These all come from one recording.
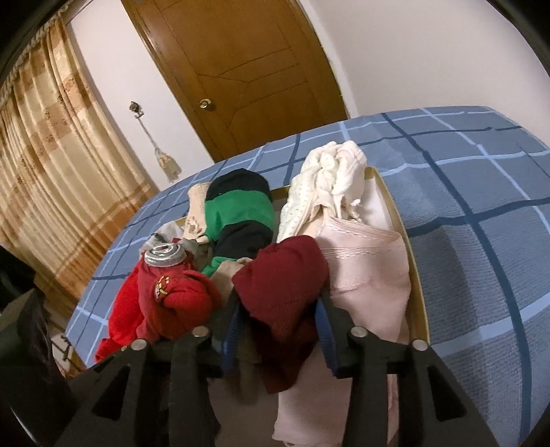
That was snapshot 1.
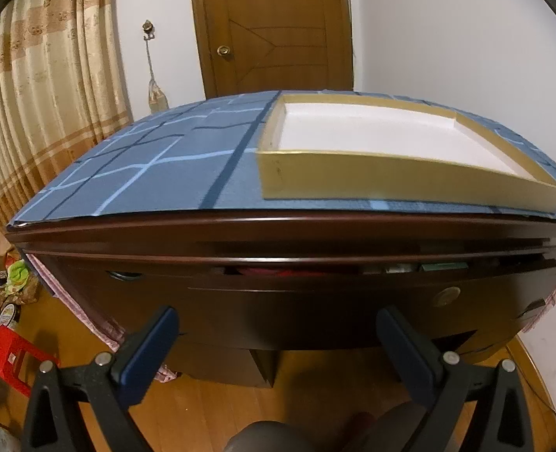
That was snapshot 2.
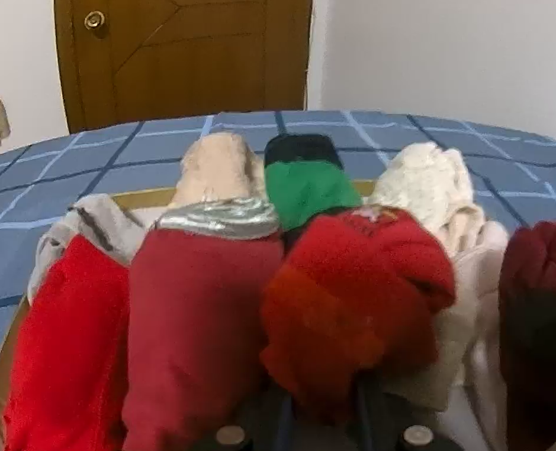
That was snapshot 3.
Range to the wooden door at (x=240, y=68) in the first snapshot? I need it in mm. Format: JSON {"answer_mm": 924}
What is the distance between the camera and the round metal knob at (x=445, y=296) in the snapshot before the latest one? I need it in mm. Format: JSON {"answer_mm": 170}
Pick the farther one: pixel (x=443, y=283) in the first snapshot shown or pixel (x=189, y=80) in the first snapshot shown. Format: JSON {"answer": "pixel (x=189, y=80) in the first snapshot shown"}
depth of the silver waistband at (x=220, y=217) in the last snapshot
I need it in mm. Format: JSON {"answer_mm": 144}
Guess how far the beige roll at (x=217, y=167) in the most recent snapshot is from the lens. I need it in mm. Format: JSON {"answer_mm": 197}
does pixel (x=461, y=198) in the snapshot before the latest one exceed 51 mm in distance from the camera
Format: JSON {"answer": true}
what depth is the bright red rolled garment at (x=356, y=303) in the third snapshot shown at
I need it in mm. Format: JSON {"answer_mm": 101}
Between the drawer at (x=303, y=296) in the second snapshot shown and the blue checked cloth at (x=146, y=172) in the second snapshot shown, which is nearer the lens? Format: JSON {"answer": "drawer"}
